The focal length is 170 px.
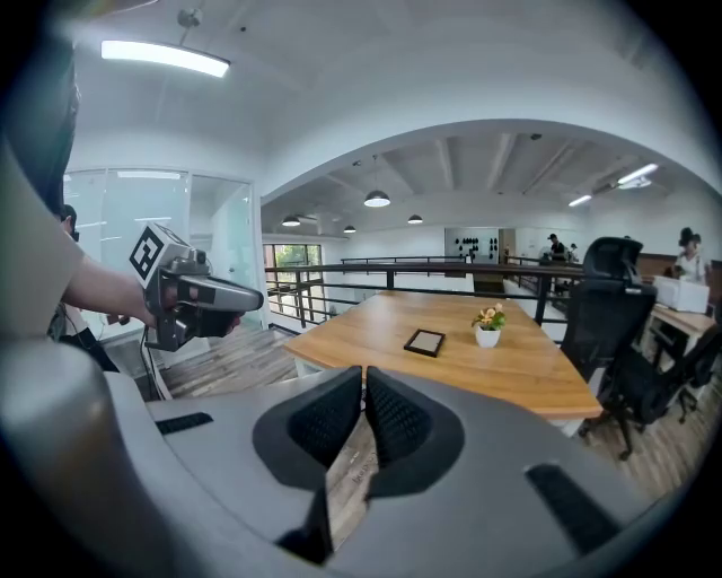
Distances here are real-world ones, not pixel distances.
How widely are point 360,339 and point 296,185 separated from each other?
234.4 centimetres

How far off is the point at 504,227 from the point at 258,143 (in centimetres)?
679.0

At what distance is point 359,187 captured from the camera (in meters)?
4.656

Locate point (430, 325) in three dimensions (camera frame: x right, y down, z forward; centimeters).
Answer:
(29.8, 18.3, 72.0)

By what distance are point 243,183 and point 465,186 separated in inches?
234.57

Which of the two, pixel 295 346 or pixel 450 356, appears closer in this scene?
pixel 450 356

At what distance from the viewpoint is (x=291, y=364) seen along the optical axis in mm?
1654

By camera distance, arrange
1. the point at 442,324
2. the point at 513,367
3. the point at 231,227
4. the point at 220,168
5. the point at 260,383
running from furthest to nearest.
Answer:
the point at 231,227, the point at 220,168, the point at 260,383, the point at 442,324, the point at 513,367

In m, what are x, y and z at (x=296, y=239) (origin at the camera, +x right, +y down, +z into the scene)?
(-2.189, -1.457, 5.236)

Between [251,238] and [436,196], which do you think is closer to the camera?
[251,238]

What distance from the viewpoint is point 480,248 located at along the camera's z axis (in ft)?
17.450

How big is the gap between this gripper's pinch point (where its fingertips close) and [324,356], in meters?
0.481

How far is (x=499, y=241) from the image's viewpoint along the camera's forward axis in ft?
16.005

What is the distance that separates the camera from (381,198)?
2.978 meters

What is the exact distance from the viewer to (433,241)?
225.49 inches

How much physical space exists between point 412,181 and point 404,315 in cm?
504.8

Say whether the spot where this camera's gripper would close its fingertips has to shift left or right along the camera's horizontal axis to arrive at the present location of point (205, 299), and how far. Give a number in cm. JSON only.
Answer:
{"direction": "left", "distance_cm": 17.0}

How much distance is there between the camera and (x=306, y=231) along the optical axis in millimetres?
5427

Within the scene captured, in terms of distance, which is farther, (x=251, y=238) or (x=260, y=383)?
(x=251, y=238)

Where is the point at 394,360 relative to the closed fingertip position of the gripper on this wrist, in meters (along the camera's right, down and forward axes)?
(0.102, 0.181, 0.388)

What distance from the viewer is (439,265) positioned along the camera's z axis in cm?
130.0

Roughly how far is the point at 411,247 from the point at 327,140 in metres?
4.987

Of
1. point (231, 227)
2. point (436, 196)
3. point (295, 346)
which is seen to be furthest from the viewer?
point (436, 196)

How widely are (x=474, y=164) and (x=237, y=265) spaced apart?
5.828 m

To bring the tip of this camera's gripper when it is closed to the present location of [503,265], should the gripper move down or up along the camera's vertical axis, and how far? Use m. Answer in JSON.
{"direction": "up", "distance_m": 0.192}

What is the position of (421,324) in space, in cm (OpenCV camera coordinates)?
(26.2, 18.0, 73.7)

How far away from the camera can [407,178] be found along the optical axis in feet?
14.587
